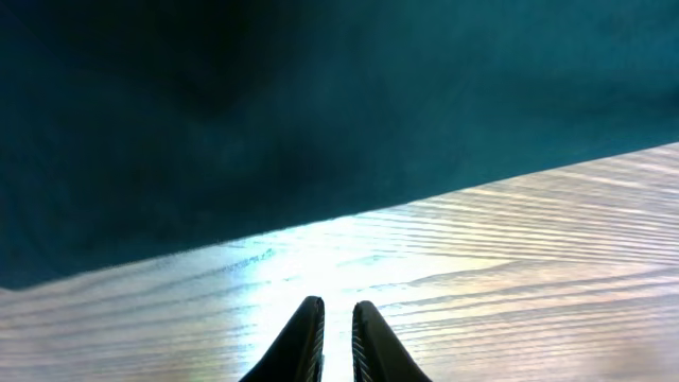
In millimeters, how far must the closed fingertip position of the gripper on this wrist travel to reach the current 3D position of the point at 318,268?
58

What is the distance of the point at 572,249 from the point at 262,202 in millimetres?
155

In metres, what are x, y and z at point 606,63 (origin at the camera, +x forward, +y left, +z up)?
(0.119, -0.092, 0.045)

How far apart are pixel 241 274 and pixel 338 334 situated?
6.7 cm

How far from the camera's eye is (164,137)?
10.9 cm

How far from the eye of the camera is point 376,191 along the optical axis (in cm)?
13.4

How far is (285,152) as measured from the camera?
0.119 meters

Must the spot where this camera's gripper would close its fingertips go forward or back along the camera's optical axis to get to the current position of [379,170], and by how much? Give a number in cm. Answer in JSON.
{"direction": "forward", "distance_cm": 3.4}

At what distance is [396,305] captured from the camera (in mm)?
174

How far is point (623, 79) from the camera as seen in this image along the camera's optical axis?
0.123 m

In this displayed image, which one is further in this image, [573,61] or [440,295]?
[440,295]

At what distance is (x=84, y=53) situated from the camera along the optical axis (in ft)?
0.306

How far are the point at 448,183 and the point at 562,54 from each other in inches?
2.27

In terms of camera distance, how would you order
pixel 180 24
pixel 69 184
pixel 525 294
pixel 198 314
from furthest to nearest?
pixel 525 294 → pixel 198 314 → pixel 69 184 → pixel 180 24

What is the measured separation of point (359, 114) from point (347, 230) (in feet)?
0.166

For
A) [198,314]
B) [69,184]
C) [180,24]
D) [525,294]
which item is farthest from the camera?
[525,294]

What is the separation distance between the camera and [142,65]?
0.097m

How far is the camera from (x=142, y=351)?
0.165 meters

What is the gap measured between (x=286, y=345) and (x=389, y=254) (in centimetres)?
9.4

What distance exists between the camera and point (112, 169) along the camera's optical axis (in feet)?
0.369

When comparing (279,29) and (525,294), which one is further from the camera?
(525,294)

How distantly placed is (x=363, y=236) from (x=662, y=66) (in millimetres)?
126

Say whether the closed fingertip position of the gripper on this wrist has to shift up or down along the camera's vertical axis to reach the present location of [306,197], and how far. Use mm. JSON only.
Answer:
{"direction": "up", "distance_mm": 32}

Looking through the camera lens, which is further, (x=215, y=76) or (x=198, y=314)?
(x=198, y=314)

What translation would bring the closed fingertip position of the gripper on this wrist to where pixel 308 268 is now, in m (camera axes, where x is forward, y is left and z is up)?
(0.056, 0.013, 0.000)

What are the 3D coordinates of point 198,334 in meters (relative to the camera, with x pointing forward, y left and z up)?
(0.164, 0.068, -0.068)

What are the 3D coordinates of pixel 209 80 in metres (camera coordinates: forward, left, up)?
(0.102, 0.039, 0.033)
